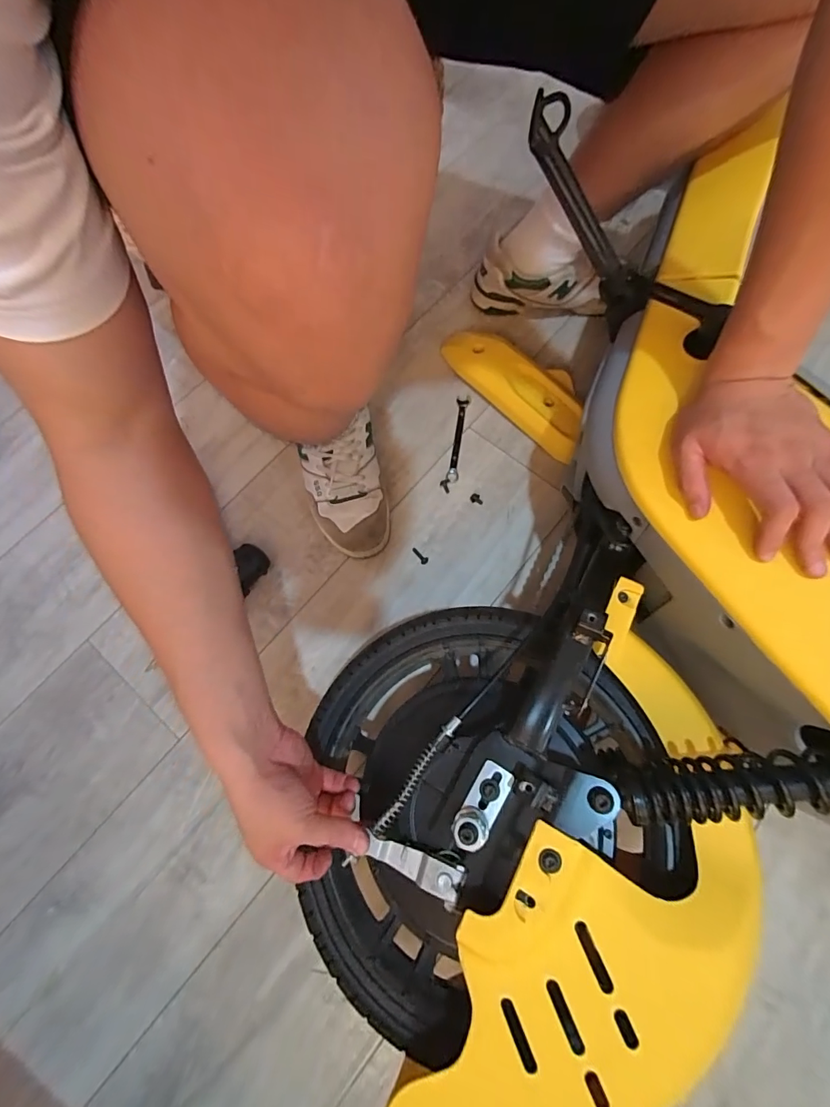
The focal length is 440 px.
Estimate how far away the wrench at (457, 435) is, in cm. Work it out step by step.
Edges: (464, 396), (450, 484)
Actual size parallel to the image plane ~ 14.0 cm
Apparent size = sqrt((464 - 450)**2 + (484 - 396)**2) = 89 px
Depth = focal length * actual size / apparent size = 440 * 14.0 / 89 = 69.2 cm
